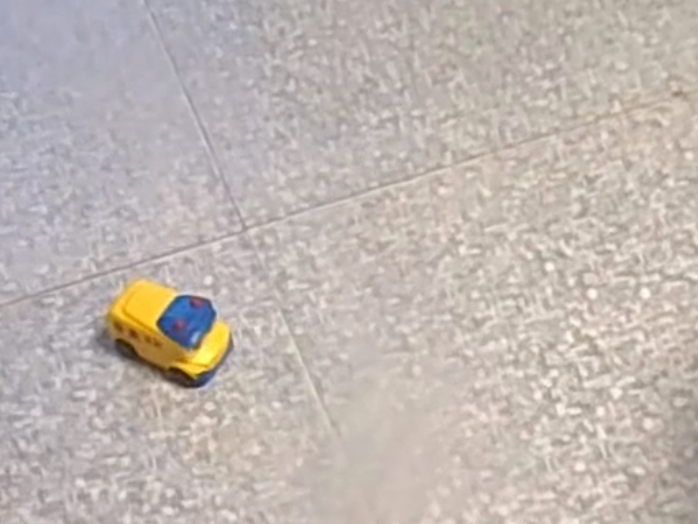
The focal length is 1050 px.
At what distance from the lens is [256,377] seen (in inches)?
31.94

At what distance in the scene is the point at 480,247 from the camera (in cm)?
89.5

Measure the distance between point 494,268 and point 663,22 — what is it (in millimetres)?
381

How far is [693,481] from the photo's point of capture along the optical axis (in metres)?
0.743

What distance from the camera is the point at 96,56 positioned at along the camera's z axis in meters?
1.095

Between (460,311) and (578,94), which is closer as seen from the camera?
(460,311)

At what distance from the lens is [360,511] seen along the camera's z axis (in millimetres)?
731

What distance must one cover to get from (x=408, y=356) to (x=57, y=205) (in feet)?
1.177

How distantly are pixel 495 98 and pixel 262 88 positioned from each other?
22.7cm

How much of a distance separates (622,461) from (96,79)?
64.1cm

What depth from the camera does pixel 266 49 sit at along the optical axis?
1.087m

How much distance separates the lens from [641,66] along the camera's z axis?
1045mm

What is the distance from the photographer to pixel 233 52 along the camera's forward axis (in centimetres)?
108.5

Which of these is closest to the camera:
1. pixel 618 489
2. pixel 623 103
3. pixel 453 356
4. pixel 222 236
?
pixel 618 489

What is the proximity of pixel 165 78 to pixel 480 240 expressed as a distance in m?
0.377

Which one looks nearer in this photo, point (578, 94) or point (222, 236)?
point (222, 236)

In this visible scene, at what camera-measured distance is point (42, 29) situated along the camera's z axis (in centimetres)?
113.7

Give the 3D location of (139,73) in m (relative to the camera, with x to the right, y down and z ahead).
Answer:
(-0.214, -0.192, 1.072)

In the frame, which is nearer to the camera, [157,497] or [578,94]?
[157,497]

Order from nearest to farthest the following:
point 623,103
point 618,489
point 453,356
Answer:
point 618,489 < point 453,356 < point 623,103

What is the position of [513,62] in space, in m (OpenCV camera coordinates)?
(0.161, -0.197, 1.053)

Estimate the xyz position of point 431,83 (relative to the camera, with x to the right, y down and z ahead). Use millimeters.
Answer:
(80, -173, 1036)

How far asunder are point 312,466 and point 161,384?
0.461 ft
